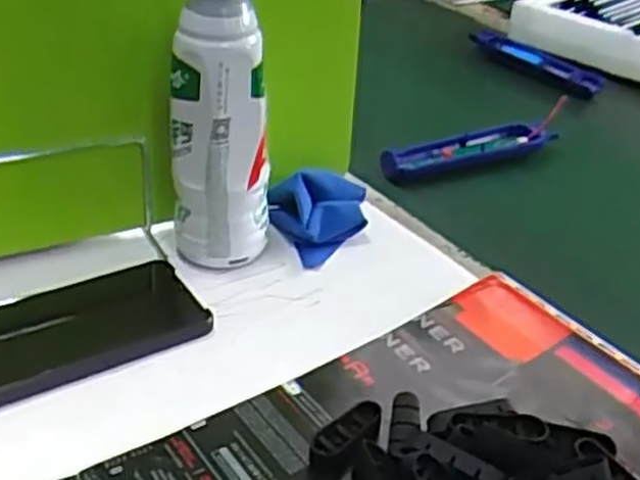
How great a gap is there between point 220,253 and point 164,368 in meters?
0.098

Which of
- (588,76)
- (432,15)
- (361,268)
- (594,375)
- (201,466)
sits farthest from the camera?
(432,15)

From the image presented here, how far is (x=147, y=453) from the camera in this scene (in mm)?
395

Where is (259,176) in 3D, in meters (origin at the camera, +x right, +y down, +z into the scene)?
(-0.039, -0.041, 0.507)

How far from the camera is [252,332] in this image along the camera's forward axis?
1.585 ft

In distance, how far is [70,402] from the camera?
0.429 m

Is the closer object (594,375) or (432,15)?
(594,375)

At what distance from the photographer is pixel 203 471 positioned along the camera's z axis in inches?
15.31

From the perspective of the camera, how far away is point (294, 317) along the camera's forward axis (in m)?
0.499

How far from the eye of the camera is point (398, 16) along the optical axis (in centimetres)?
109.0

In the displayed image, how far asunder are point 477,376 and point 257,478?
0.144 m

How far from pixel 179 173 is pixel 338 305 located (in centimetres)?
13.3

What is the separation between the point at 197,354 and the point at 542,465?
7.94 inches

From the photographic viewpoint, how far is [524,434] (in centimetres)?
38.9

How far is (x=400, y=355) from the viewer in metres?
0.469

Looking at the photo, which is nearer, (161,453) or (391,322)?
(161,453)

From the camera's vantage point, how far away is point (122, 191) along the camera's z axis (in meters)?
0.559

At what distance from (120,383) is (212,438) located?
0.070 m

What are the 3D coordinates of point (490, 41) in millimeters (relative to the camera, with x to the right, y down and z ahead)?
(204, -238, 953)

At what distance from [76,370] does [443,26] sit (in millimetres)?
778

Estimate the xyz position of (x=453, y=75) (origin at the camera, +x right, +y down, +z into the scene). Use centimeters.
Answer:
(16.3, -20.1, 97.0)

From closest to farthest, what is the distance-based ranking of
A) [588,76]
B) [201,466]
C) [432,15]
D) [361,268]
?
1. [201,466]
2. [361,268]
3. [588,76]
4. [432,15]

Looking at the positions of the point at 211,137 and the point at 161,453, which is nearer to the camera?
the point at 161,453
